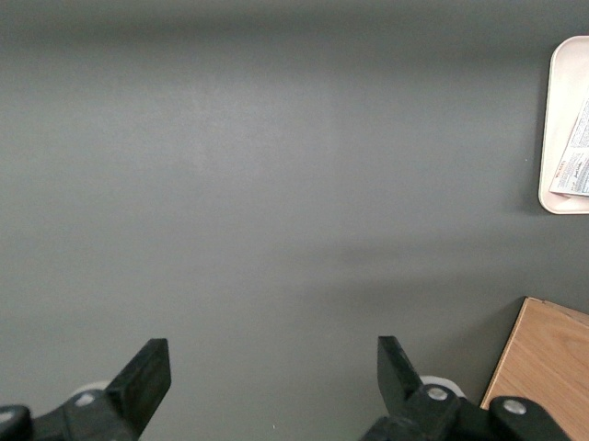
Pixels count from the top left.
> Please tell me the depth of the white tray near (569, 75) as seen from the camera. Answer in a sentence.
The distance between the camera and the white tray near (569, 75) comes out to 53.2 centimeters.
